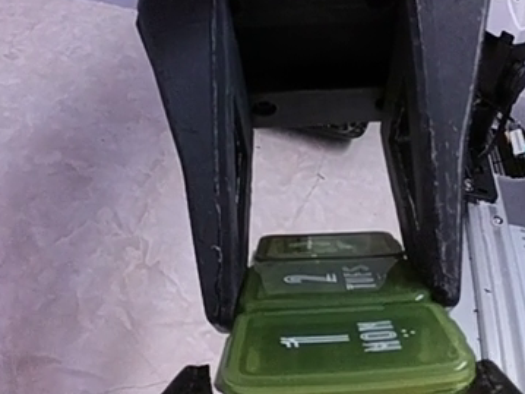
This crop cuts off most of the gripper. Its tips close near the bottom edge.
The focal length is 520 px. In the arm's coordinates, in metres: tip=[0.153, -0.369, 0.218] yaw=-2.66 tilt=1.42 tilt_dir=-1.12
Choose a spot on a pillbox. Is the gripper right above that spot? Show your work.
Pillbox: pixel (345, 365)
Going straight down, the gripper lands at: (338, 387)
Offset right in the image: about -0.005 m
Offset up in the image: about -0.008 m (as if seen from straight overhead; perspective puts the point's pixel above the landing spot)
Image right, in the arm's axes = (cos(yaw), sin(yaw)) = (cos(-2.66), sin(-2.66)) = (-0.886, -0.463)
Image up, in the arm's axes = (-sin(yaw), cos(yaw)) = (0.463, -0.886)
Move = offset right * image right + offset up * image up = -0.005 * (-0.886, -0.463) + (-0.008) * (0.463, -0.886) = (0.001, 0.009) m
Target = tip + move = (0.153, -0.369) + (0.001, 0.009) = (0.154, -0.360) m
Length of the move = sqrt(0.001^2 + 0.009^2) = 0.009 m
Lined up (within 0.02 m)? 0.009 < 0.02, so yes
